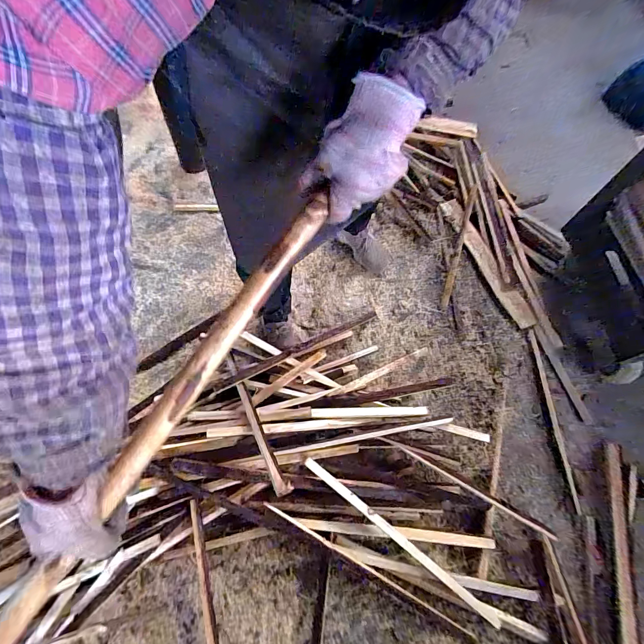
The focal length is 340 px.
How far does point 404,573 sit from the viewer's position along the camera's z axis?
69.8cm

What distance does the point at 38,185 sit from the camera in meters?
0.163

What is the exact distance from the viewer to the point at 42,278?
0.597ft

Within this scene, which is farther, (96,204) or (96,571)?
(96,571)

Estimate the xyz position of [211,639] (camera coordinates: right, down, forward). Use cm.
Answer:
(-19.5, 56.1, 60.7)

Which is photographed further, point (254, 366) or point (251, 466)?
point (254, 366)

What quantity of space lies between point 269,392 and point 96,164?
0.639 metres

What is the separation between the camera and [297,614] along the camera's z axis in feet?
2.219

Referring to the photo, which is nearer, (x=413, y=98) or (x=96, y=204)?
(x=96, y=204)

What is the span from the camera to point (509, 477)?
2.687 feet

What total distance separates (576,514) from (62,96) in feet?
3.676

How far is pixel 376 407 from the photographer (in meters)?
0.780

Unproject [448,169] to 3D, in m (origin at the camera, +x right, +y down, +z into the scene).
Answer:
(0.473, -0.571, 1.283)

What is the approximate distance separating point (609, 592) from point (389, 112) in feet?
3.506

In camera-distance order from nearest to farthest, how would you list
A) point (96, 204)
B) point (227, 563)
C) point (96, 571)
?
point (96, 204), point (96, 571), point (227, 563)

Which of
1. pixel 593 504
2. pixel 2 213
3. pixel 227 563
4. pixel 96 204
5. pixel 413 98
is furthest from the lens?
pixel 593 504

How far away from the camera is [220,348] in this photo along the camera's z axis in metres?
0.341

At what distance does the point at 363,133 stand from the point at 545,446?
2.984 feet

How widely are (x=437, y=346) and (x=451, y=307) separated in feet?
0.471

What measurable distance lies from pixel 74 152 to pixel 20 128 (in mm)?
20

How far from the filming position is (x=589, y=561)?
2.514 feet

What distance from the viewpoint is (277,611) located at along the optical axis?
68.0 cm

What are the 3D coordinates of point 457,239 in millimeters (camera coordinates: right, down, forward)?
(437, -267, 1112)
